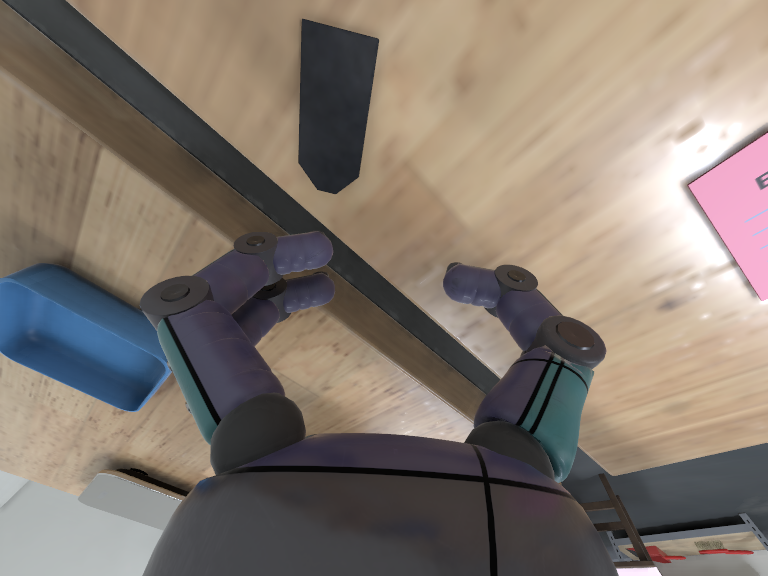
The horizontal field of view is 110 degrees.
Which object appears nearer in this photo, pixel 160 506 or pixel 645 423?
pixel 645 423

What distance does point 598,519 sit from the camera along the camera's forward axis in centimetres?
218.6

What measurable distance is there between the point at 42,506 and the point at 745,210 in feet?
6.565

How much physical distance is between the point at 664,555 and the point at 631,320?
139.46 inches

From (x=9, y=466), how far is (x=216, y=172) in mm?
563

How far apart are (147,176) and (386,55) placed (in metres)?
0.116

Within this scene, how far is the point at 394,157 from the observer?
0.107m

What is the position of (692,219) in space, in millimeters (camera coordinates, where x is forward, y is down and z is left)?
(108, -27, -123)

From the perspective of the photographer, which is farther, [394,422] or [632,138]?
[394,422]

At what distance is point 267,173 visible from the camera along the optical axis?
11.6 centimetres

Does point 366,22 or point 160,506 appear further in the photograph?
point 160,506

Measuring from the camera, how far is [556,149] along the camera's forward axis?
0.327 ft

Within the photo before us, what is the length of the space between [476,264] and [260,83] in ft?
0.369

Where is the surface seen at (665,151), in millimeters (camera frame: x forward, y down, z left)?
(97, -49, -100)

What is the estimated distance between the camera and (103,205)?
13.2 centimetres

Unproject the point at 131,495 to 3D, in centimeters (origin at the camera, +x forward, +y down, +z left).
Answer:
(32.9, 25.1, 30.6)

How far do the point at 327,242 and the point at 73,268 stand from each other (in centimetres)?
18.3

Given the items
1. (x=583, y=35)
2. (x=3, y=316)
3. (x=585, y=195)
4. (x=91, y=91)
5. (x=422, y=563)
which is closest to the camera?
(x=422, y=563)

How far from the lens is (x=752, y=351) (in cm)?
14.0

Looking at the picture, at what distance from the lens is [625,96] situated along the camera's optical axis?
0.293 ft

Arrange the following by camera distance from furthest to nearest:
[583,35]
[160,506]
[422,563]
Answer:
[160,506]
[583,35]
[422,563]

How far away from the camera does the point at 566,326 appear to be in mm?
63

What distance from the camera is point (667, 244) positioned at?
115 millimetres
